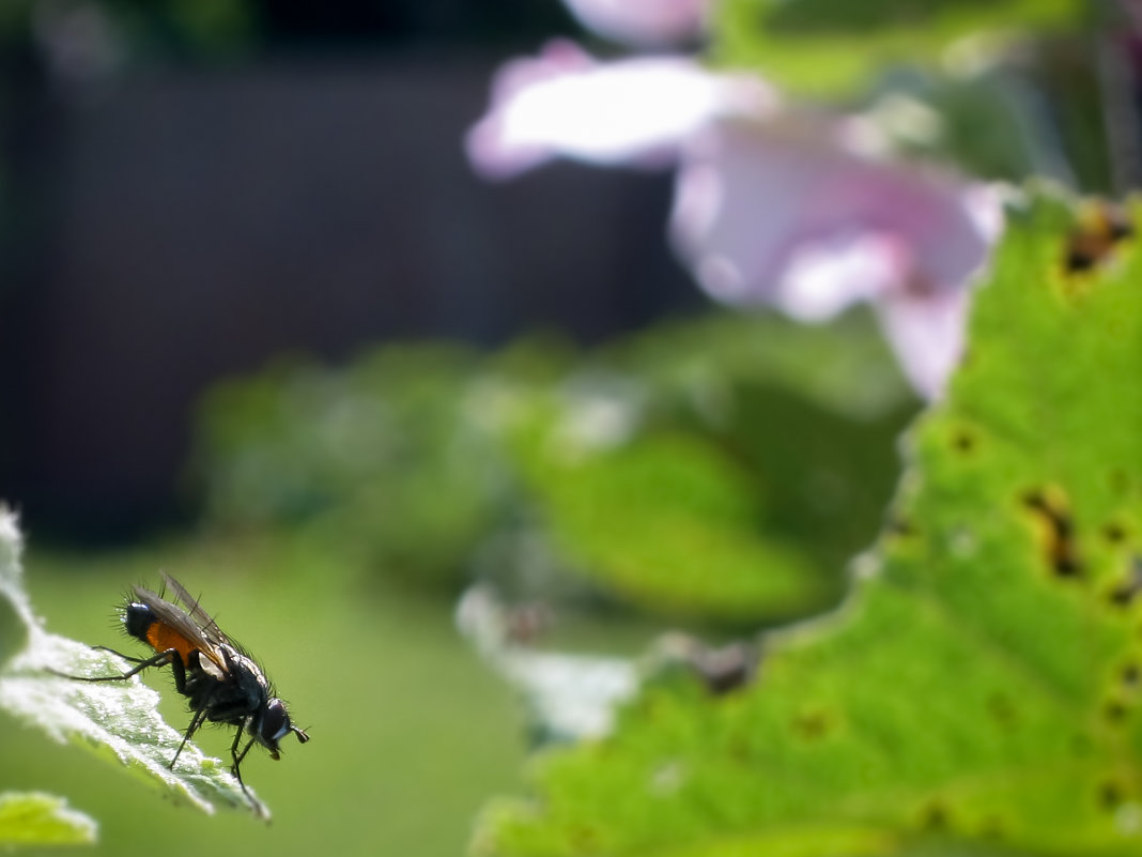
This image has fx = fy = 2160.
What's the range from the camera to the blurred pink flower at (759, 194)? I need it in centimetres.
~16.3 cm

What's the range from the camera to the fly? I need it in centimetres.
~9.2 cm

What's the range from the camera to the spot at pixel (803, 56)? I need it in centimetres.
~17.2 cm

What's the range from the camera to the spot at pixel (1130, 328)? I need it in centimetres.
~11.7 cm

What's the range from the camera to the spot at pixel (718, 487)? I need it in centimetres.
~23.2 cm

